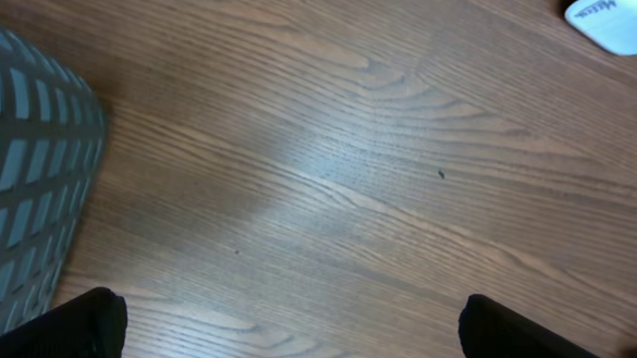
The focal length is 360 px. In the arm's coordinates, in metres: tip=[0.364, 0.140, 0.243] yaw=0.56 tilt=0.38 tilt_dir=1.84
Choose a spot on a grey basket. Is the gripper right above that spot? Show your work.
Grey basket: at (23, 125)
Spot straight below the gripper: (260, 195)
Gap right in the picture ≈ -0.115 m
Gap up in the picture ≈ 0.053 m
Picture right, in the arm's axes = (cos(yaw), sin(yaw)) = (cos(0.56), sin(0.56)) = (0.847, 0.531)
Picture up, in the arm's axes = (-sin(yaw), cos(yaw)) = (-0.531, 0.847)
Move = gap right × picture right + gap up × picture up = -0.115 × (0.847, 0.531) + 0.053 × (-0.531, 0.847) = (-0.126, -0.016) m
Target = tip + move = (0.364, 0.140) + (-0.126, -0.016) = (0.238, 0.124) m
Length of the move = √((-0.126)² + (-0.016)²) = 0.127 m
Lined up (within 0.02 m)? 0.127 ≥ 0.02, so no
